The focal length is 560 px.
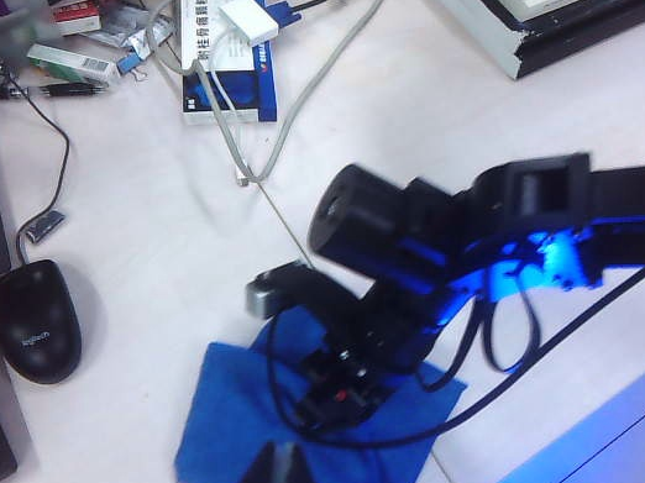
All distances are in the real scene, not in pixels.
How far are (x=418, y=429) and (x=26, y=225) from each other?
15.70 inches

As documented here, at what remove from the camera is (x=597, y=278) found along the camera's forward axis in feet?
0.883

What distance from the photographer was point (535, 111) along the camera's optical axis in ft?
2.060

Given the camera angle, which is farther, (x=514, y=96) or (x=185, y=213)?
(x=514, y=96)

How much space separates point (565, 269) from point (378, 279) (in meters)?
0.110

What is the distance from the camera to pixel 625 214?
262 mm

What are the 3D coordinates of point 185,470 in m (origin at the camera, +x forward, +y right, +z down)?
(0.433, -0.103, 0.172)

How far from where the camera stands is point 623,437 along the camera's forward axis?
1.246 meters

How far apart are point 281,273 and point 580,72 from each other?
1.552 feet

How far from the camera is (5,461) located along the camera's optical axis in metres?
0.430

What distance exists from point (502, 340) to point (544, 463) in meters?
0.871

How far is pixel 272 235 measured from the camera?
0.544 m

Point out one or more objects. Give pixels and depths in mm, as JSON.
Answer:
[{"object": "mouse", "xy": [36, 321], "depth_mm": 464}, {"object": "rag", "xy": [241, 424], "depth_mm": 444}, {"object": "blue-and-white box", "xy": [229, 52], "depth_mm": 618}]

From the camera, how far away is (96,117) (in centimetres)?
60.0

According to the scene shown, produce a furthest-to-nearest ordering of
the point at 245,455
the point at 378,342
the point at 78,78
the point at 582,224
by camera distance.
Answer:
the point at 78,78 > the point at 245,455 > the point at 378,342 > the point at 582,224

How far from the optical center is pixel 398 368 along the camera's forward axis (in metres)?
0.383

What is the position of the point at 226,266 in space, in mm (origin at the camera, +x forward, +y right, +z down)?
(528, -90, 23)

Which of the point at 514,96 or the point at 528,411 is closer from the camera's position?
the point at 528,411
